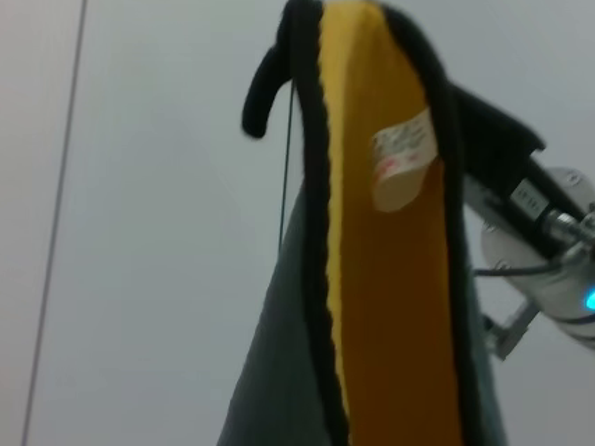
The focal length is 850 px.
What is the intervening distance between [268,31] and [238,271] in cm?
26.1

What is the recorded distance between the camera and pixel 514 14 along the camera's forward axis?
967 millimetres

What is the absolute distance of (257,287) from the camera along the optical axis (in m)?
0.921

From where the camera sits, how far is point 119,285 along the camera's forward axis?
680mm

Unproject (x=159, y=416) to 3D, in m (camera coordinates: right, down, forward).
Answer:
(-0.120, 0.169, 0.739)

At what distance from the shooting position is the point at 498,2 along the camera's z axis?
97.3 centimetres

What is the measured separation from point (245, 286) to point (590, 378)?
1.207 ft

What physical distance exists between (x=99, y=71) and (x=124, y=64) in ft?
0.111

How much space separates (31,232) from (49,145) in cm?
6.4

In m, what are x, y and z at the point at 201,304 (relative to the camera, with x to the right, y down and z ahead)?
(-0.092, 0.078, 0.806)

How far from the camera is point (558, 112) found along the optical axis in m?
0.942

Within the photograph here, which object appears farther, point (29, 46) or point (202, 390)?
point (202, 390)

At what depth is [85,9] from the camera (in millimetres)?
638

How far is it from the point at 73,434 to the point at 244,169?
349 millimetres

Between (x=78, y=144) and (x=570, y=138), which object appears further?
(x=570, y=138)

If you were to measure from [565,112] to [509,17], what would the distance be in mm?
126

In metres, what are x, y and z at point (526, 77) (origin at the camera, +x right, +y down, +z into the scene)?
(0.254, -0.162, 0.955)

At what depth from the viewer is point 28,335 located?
0.585 metres

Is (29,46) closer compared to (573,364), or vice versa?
(29,46)

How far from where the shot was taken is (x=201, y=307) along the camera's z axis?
0.806 meters

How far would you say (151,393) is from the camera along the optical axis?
2.383ft
